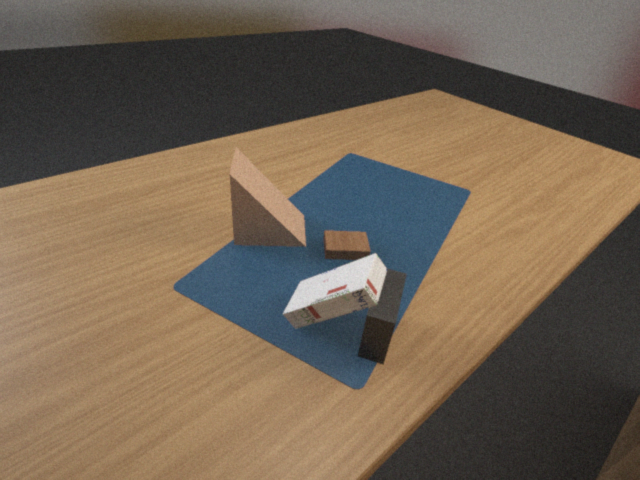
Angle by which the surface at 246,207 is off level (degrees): 90°
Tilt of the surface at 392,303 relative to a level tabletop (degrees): 0°
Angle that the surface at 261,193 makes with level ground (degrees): 48°
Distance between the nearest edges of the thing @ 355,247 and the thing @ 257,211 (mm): 28 mm
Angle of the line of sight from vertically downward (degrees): 53°
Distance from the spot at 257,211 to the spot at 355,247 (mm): 153 mm
